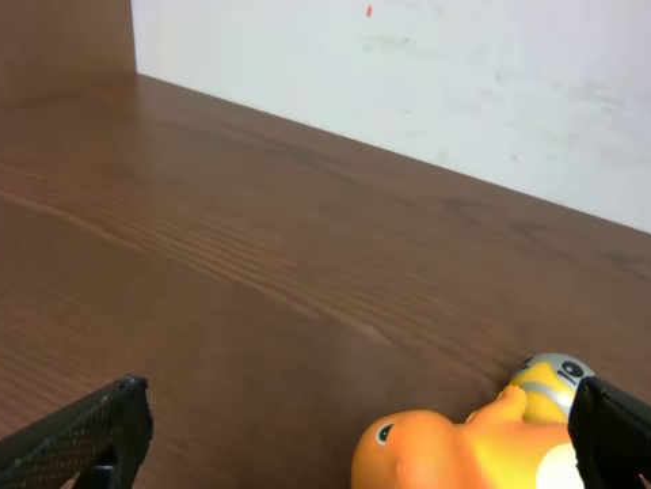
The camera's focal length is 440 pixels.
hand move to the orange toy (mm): right: 31; down: 98; forward: 65
